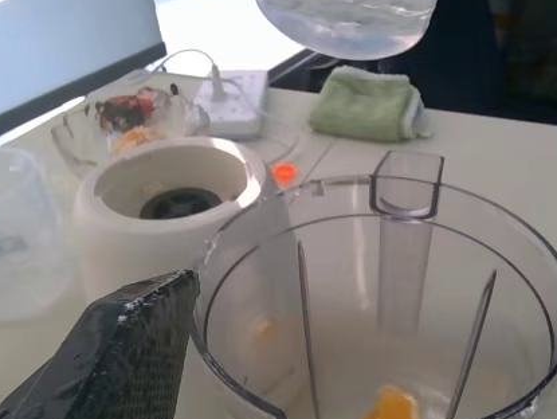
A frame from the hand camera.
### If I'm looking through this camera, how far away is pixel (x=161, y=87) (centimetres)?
Maybe 80.6 cm.

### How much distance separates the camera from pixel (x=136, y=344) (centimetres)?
The depth is 7.2 cm.

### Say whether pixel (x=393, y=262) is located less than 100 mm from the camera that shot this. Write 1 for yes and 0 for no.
0

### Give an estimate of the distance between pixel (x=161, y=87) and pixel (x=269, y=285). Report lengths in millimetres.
The distance is about 629 mm.

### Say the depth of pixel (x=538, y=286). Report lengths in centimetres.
That's 17.9 cm.

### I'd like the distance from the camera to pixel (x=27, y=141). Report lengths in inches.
Looks like 26.7 in.

